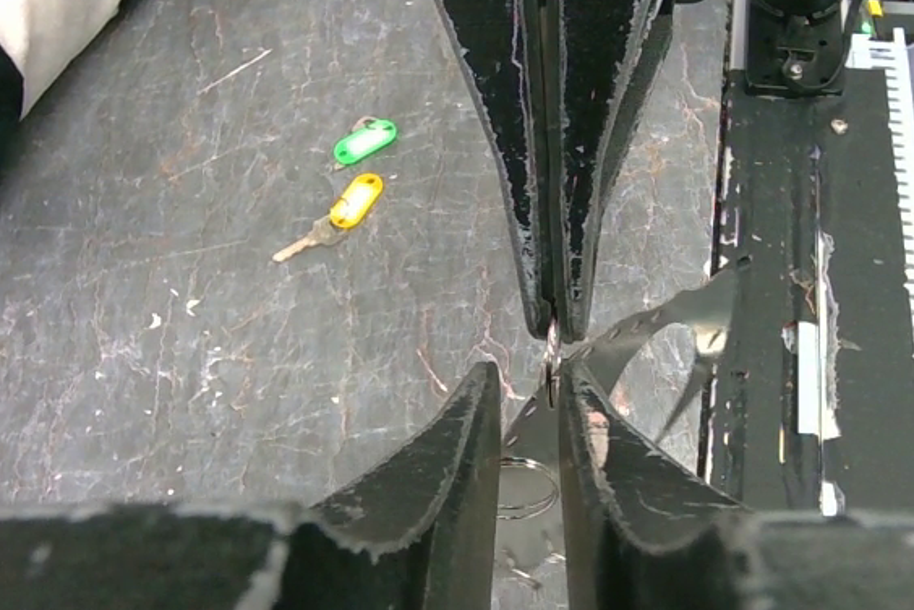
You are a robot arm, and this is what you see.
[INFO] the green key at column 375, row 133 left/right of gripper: left
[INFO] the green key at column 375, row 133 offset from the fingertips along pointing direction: 34 centimeters
